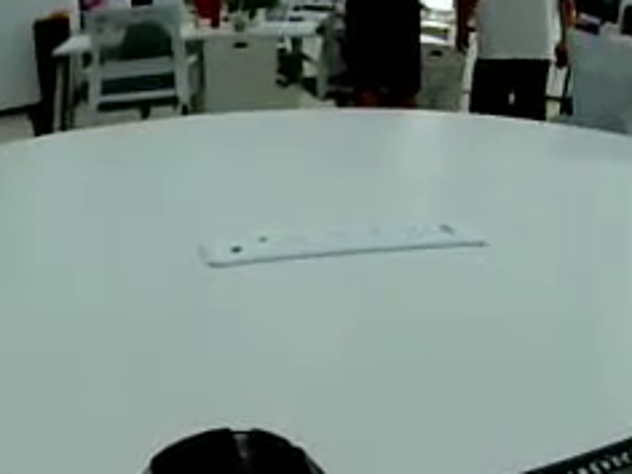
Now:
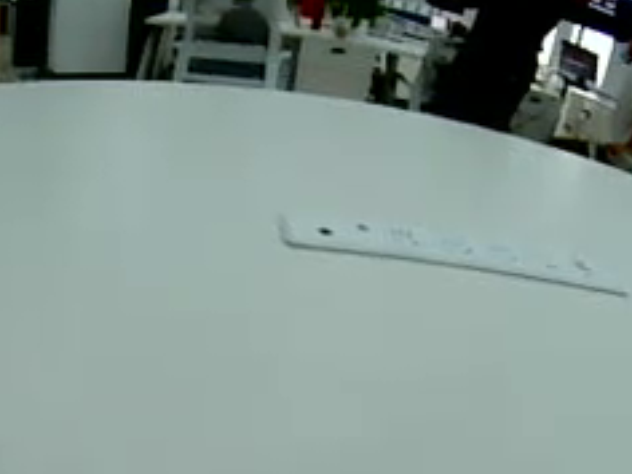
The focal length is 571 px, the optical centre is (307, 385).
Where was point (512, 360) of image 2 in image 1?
[382, 315]
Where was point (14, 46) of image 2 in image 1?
out of view
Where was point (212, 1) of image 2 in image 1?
[112, 19]
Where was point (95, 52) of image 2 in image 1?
[8, 87]
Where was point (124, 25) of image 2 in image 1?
[31, 57]
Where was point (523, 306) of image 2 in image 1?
[394, 271]
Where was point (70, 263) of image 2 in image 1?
[56, 311]
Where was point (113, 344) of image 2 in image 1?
[102, 361]
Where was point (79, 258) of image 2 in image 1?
[61, 306]
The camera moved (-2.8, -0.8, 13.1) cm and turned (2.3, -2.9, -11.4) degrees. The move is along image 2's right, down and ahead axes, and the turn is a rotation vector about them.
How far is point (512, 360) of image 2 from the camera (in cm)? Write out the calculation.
Same point in image 1: (382, 315)
Lens distortion: too large to triangulate
Depth ≈ 31.0 cm
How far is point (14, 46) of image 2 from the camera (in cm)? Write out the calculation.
Same point in image 1: out of view, so can't triangulate
Depth ≈ 413.1 cm
